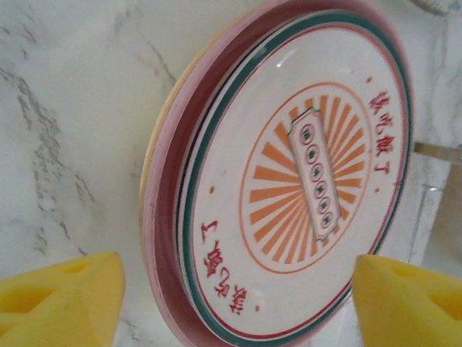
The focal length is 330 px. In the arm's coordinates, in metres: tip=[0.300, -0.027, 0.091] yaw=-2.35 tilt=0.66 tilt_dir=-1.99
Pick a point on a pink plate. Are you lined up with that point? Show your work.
Pink plate: pixel (165, 246)
Going straight down, the gripper lands at: (180, 222)
Offset right in the picture ≈ -0.005 m
Offset up in the picture ≈ -0.009 m
Picture right, in the arm's axes = (cos(yaw), sin(yaw)) = (cos(-2.35), sin(-2.35)) = (-0.703, -0.711)
Picture up, in the arm's axes = (-sin(yaw), cos(yaw)) = (0.711, -0.703)
Move = offset right * picture right + offset up * picture up = -0.005 * (-0.703, -0.711) + (-0.009) * (0.711, -0.703) = (-0.003, 0.010) m
Goal = tip + move = (0.300, -0.027) + (-0.003, 0.010) = (0.297, -0.017) m
Distance to move = sqrt((-0.003)^2 + 0.010^2) = 0.010 m
Lined up (within 0.02 m)? 0.010 < 0.02, so yes
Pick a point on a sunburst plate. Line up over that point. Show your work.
Sunburst plate: pixel (303, 178)
Going straight down, the gripper lands at: (180, 222)
Offset right in the picture ≈ 0.082 m
Offset up in the picture ≈ -0.002 m
Picture right, in the arm's axes = (cos(yaw), sin(yaw)) = (cos(-2.35), sin(-2.35)) = (-0.703, -0.711)
Picture up, in the arm's axes = (-sin(yaw), cos(yaw)) = (0.711, -0.703)
Move = offset right * picture right + offset up * picture up = 0.082 * (-0.703, -0.711) + (-0.002) * (0.711, -0.703) = (-0.059, -0.057) m
Goal = tip + move = (0.300, -0.027) + (-0.059, -0.057) = (0.241, -0.084) m
Distance to move = sqrt((-0.059)^2 + (-0.057)^2) = 0.082 m
Lined up before the move (within 0.02 m)? 0.082 >= 0.02, so no
